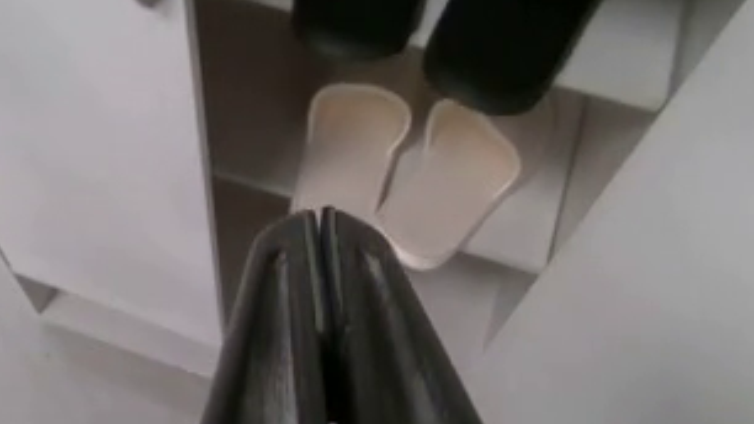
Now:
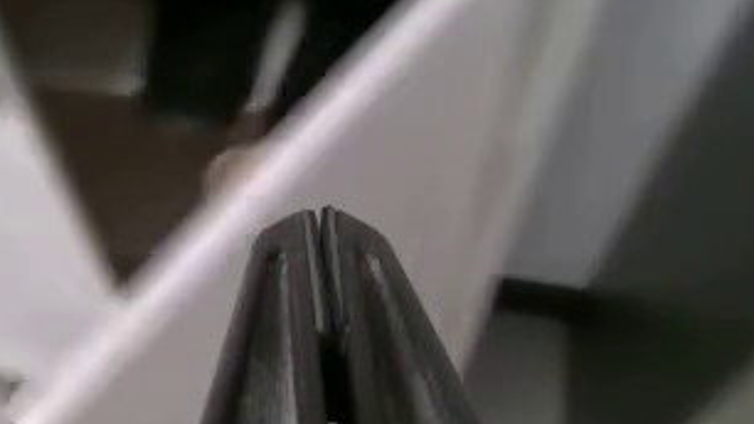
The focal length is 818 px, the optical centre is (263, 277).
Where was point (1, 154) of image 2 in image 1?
[145, 51]
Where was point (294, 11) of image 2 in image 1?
out of view
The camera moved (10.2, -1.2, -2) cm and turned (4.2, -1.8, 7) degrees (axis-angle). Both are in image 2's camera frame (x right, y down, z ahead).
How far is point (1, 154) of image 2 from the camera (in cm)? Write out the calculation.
Same point in image 1: (145, 51)
Lens distortion: small
Without the rotation = (145, 51) rotated by (-4.2, 1.8, -7) degrees = (150, 129)
Parallax in x = 150 - 1 = 149 px
Pixels from centre = 150 - 263 = -113 px
Depth = (focal length × move right - pixels from centre × move ahead) / parallax = (818 × 10.2 - (-113) × (-2)) / 149 = (8343.6 - 226) / 149 = 8117.6 / 149 = 54.5 cm
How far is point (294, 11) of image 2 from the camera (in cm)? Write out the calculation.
Same point in image 1: out of view, so can't triangulate
Estimated depth ≈ 59.4 cm
